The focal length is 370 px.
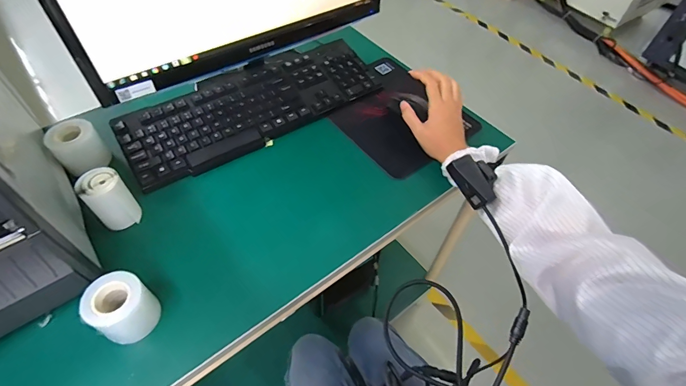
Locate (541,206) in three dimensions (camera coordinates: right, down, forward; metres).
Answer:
(0.237, 0.016, 0.446)

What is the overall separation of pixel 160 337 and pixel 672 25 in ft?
7.26

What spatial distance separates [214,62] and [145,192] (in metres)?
0.23

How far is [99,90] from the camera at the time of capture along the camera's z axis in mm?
521

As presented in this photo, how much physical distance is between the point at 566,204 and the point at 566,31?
202.2 cm

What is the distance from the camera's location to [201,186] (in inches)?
22.37

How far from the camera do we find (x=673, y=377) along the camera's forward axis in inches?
10.47

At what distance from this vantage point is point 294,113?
0.62 metres

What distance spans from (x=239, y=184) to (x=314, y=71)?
246mm

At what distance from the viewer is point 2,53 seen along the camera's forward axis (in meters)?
2.01

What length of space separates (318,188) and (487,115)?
1.74 meters

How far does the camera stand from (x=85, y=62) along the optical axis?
1.628 ft

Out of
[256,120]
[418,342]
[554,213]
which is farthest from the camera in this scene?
[418,342]

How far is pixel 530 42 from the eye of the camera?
2107 millimetres

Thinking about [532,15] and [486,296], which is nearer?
[486,296]

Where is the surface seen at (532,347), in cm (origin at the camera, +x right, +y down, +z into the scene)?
(51.0, 41.7, 101.0)

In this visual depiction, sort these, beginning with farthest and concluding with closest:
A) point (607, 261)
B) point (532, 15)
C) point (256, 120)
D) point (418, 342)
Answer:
point (532, 15) → point (418, 342) → point (256, 120) → point (607, 261)

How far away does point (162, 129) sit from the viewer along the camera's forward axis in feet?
1.90

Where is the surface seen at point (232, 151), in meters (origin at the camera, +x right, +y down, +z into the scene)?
(-0.172, -0.065, 0.585)

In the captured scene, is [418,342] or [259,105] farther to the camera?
[418,342]

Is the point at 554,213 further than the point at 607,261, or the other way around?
the point at 554,213

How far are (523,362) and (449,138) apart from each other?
2.615 ft

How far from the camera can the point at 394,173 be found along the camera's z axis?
58.1 centimetres
